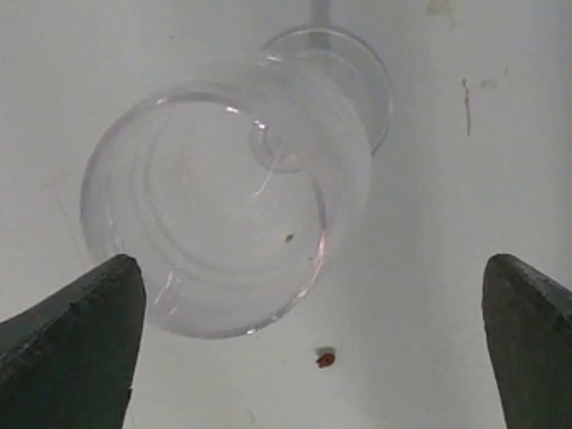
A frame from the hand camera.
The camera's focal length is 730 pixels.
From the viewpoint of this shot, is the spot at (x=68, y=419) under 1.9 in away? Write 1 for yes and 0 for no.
0
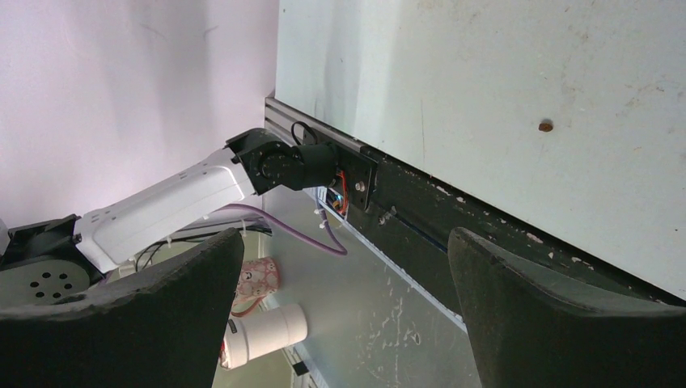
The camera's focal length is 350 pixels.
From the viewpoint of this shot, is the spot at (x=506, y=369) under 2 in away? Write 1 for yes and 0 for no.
0
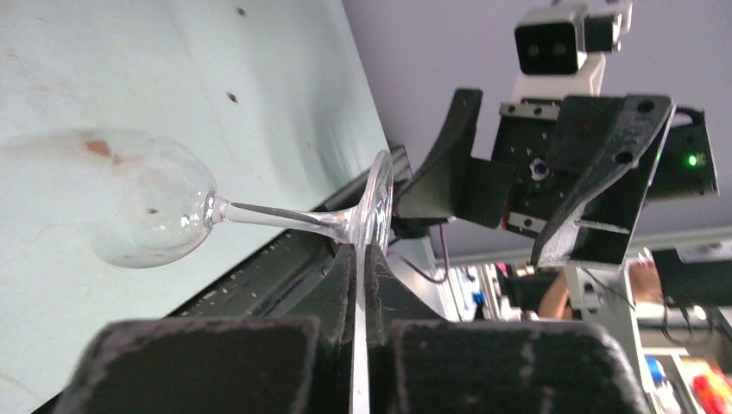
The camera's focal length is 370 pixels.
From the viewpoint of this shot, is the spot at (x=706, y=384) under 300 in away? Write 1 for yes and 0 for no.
1
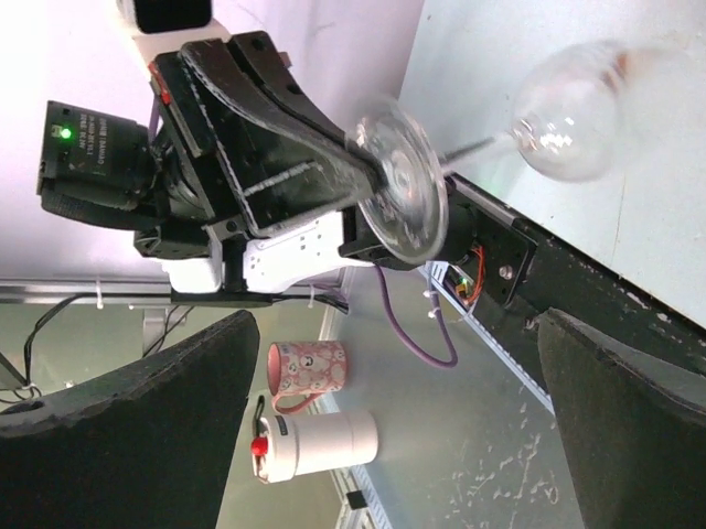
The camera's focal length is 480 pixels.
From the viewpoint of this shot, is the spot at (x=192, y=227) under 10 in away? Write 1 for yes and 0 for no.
0
